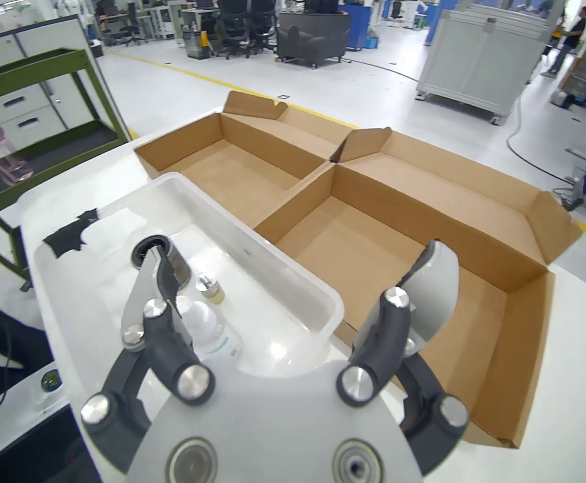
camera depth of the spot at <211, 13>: 2.94 m
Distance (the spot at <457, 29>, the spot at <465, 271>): 2.48 m
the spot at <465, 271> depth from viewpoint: 0.30 m
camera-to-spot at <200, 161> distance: 0.49 m
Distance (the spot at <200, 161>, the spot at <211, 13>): 3.96 m
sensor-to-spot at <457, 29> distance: 1.60 m
